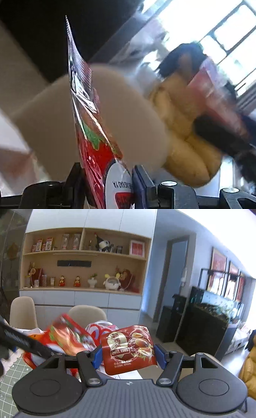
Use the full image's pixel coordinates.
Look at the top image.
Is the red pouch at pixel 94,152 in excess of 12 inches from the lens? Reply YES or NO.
NO.
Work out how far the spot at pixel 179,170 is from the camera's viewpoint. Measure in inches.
Its depth is about 73.4 inches.
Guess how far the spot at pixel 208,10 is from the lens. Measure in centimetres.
The camera is 382.2 centimetres from the spot at pixel 208,10.
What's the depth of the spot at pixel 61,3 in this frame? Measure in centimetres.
Looks like 205.5 centimetres.
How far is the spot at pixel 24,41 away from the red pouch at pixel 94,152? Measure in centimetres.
I get 234.5 centimetres.
